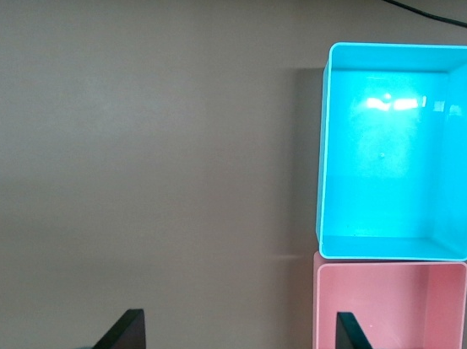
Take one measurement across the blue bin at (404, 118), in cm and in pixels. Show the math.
True size ≈ 32.5 cm
Edges: (400, 259), (411, 44)
Size in pixels = √((411 − 400)² + (259 − 44)²) = 215 px
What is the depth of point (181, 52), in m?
0.558
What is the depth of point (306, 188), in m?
0.594
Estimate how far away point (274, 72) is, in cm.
56.4
